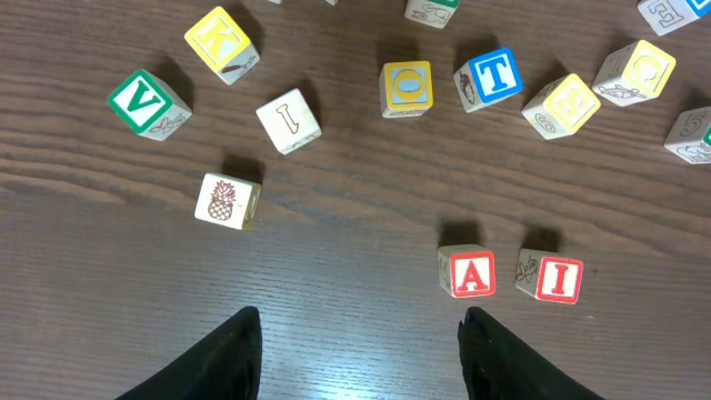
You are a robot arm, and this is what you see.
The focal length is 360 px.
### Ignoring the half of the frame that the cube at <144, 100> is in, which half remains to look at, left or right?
Right.

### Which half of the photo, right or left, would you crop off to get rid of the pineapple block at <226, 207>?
Left.

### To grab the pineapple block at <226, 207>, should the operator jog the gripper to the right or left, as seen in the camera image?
Left.

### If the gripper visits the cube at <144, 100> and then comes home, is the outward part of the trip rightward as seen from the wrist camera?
No.

